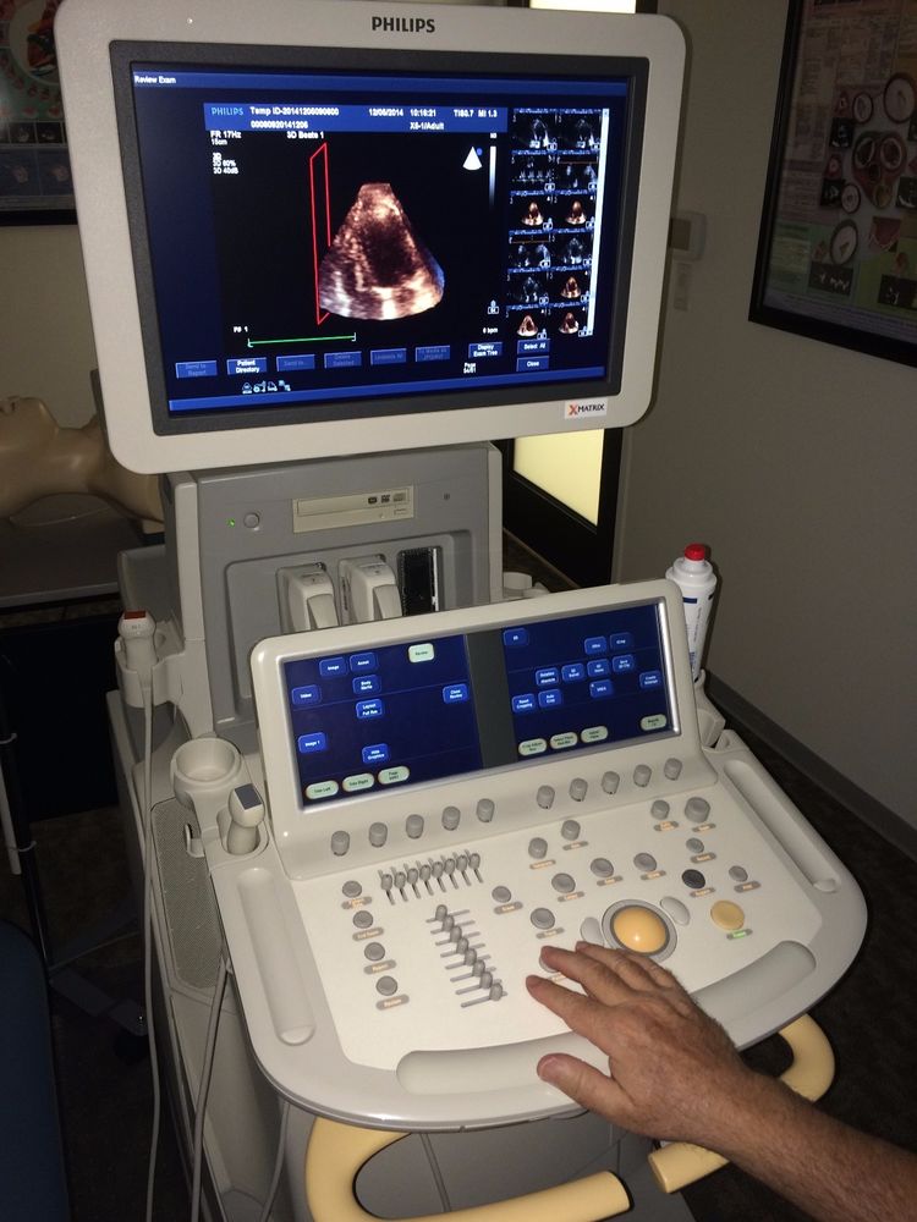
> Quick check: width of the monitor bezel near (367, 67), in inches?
18 in
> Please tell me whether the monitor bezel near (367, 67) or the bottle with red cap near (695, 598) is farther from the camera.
the bottle with red cap
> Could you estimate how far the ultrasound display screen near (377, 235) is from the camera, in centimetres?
121 cm
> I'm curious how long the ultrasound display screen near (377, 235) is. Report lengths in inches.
17 in
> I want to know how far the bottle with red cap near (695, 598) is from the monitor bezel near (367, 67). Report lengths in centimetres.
59 cm
